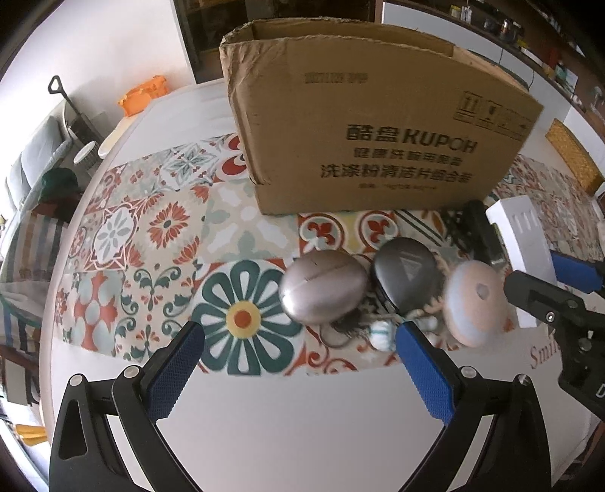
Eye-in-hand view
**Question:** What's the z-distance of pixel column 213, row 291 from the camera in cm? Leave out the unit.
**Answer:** 18.0

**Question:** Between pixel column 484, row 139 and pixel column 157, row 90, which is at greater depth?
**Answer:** pixel column 157, row 90

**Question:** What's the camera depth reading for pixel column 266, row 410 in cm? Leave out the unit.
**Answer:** 13.8

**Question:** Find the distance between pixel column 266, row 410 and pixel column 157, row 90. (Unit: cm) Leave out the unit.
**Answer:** 152.9

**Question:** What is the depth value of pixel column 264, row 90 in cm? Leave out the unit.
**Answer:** 9.7

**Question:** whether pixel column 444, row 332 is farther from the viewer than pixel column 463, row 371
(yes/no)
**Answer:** Yes.

